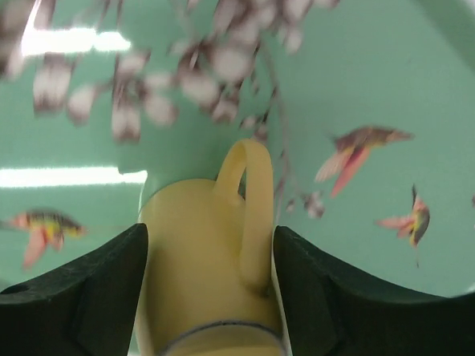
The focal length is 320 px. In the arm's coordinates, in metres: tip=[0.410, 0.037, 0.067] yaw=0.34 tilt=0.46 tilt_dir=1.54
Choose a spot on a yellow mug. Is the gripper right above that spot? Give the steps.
Yellow mug: at (208, 326)
Where the gripper would land: (210, 231)
Gap right in the picture ≈ -0.008 m
Gap up in the picture ≈ -0.012 m
Picture right, in the arm's axes = (cos(yaw), sin(yaw)) = (cos(0.34), sin(0.34)) = (0.943, 0.333)
Picture up, in the arm's axes = (-sin(yaw), cos(yaw)) = (-0.333, 0.943)
Move = gap right * picture right + gap up * picture up = -0.008 * (0.943, 0.333) + (-0.012) * (-0.333, 0.943) = (-0.004, -0.014) m
Goal = tip + move = (0.410, 0.037) + (-0.004, -0.014) = (0.406, 0.023) m
Distance to move = sqrt((-0.004)^2 + (-0.014)^2) = 0.015 m
Lined up (within 0.02 m)? 0.015 < 0.02, so yes
